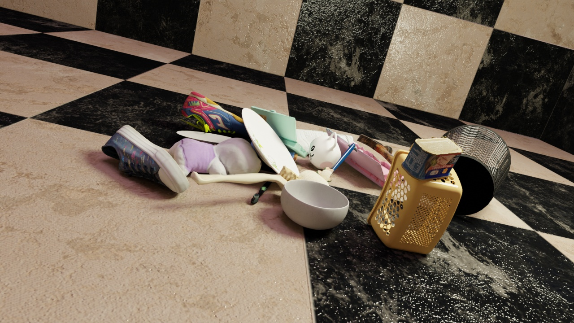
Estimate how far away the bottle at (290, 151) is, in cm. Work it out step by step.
Endpoints: (251, 145), (295, 154)
True size ≈ 12.4 cm
Size in pixels = √((295 - 251)² + (154 - 145)²) = 45 px
Focal length ≈ 410 px
Depth = focal length · true size / size in pixels = 410 · 12.4 / 45 = 113.0 cm
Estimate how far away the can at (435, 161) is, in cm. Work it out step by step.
Endpoints: (405, 158), (458, 158)
True size ≈ 9.6 cm
Size in pixels = 458 - 405 = 53 px
Depth = focal length · true size / size in pixels = 410 · 9.6 / 53 = 74.3 cm
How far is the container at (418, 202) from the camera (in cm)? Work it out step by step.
Endpoints: (453, 170), (418, 253)
True size ≈ 18.4 cm
Size in pixels = √((453 - 418)² + (253 - 170)²) = 90 px
Depth = focal length · true size / size in pixels = 410 · 18.4 / 90 = 83.8 cm
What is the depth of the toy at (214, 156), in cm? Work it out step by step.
Endpoints: (172, 157), (257, 156)
True size ≈ 19.4 cm
Size in pixels = √((257 - 172)² + (157 - 156)²) = 85 px
Depth = focal length · true size / size in pixels = 410 · 19.4 / 85 = 93.6 cm
